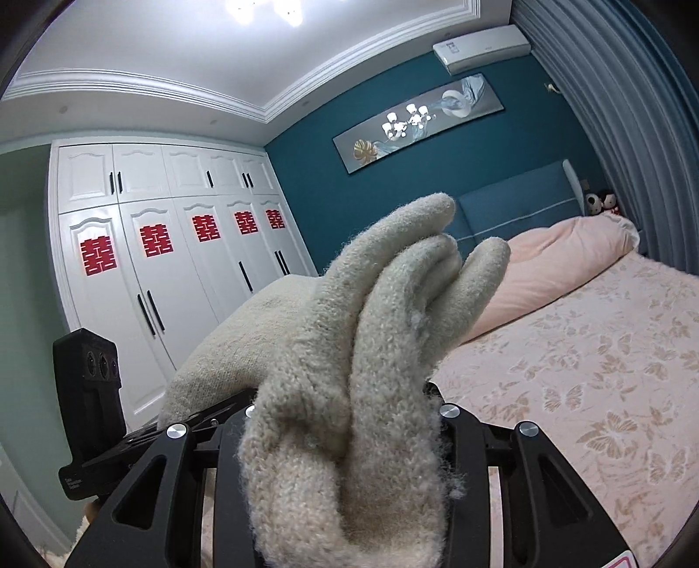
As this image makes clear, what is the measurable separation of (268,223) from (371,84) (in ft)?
5.12

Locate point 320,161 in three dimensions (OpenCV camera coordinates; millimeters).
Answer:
(-277, -1195, 2239)

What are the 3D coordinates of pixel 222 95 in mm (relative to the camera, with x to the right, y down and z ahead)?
(-1020, -1574, 1542)

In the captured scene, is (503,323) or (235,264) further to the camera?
(235,264)

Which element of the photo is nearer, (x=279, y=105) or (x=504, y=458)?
(x=504, y=458)

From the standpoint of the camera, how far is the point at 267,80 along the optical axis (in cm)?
165.2

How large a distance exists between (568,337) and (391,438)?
93.5 cm

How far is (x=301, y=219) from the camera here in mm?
2443

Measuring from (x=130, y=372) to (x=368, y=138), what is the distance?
230.9 cm

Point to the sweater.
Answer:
(371, 332)

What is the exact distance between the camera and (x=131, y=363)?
904 mm

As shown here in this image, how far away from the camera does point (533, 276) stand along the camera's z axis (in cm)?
101.5

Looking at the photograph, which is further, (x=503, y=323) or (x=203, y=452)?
(x=503, y=323)

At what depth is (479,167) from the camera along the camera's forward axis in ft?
5.61

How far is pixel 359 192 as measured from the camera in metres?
2.16

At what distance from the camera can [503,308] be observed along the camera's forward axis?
1001mm

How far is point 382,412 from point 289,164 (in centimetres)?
270.9

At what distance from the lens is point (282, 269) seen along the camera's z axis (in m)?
2.13
